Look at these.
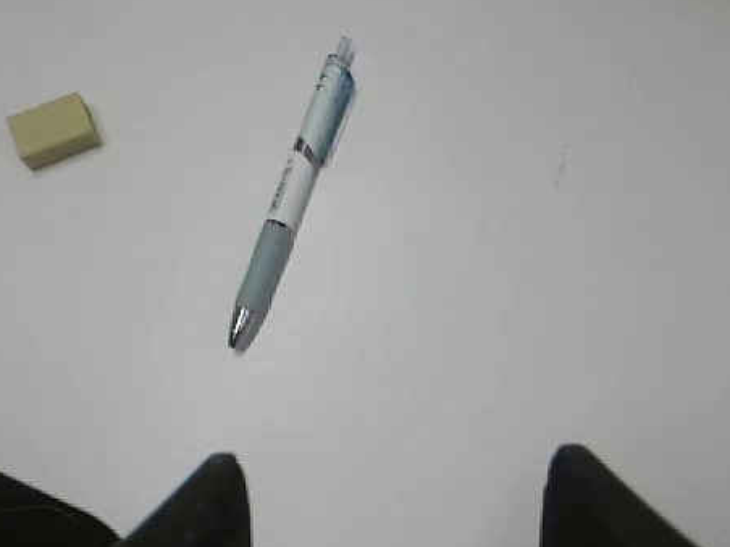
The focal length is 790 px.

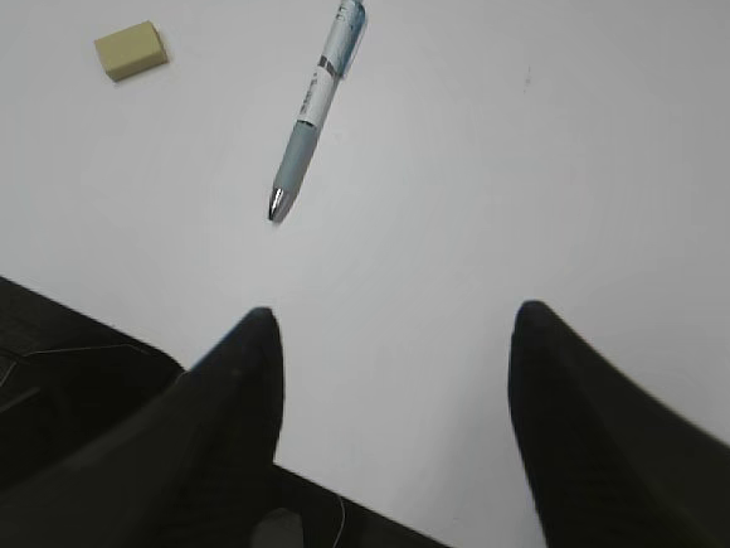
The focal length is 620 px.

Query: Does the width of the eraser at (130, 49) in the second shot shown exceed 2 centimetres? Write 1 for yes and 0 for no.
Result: 1
